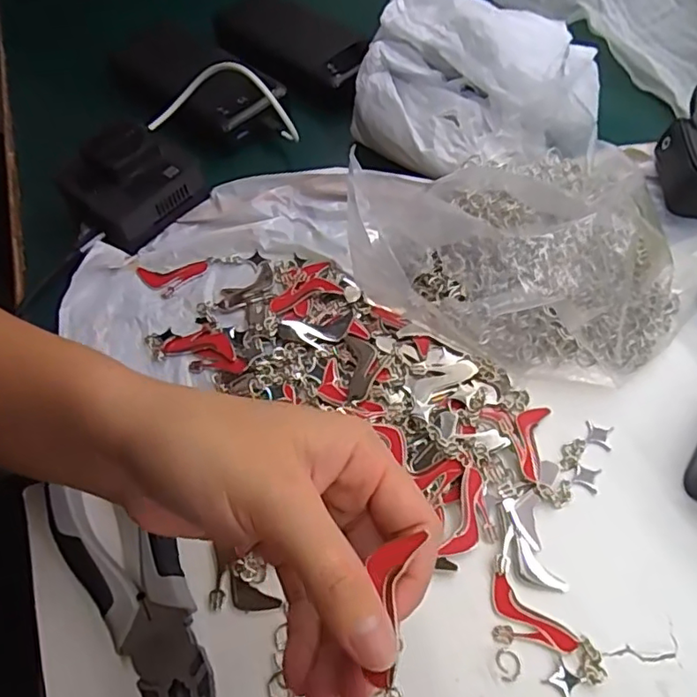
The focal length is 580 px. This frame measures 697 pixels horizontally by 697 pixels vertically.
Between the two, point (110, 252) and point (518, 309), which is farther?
point (110, 252)

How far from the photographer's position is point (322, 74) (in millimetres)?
466

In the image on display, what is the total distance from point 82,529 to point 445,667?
0.18m

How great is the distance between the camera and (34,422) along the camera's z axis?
0.711 feet

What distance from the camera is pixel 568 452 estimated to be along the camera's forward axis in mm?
310

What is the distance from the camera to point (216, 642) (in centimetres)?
26.7

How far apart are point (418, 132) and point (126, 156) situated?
0.20 meters

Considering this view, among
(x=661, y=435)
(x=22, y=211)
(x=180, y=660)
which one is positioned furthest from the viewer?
(x=22, y=211)

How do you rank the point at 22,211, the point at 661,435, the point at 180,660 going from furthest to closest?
the point at 22,211 > the point at 661,435 > the point at 180,660

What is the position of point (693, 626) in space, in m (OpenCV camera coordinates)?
(0.158, 0.128, 0.265)

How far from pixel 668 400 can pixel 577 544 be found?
101mm

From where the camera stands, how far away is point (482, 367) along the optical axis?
0.33 metres

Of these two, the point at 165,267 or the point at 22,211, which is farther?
the point at 22,211

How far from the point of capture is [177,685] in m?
0.25

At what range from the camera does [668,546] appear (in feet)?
0.94

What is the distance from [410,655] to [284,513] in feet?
0.44

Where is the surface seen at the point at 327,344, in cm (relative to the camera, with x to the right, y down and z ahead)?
(-1.2, -0.2, 34.5)

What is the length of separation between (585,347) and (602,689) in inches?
6.83

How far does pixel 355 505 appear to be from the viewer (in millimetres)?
207

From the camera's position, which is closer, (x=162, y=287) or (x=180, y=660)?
(x=180, y=660)

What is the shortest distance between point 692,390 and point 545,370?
0.08 m

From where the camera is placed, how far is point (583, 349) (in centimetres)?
33.6

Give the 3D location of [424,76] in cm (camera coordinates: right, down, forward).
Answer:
(5.4, -19.2, 40.9)
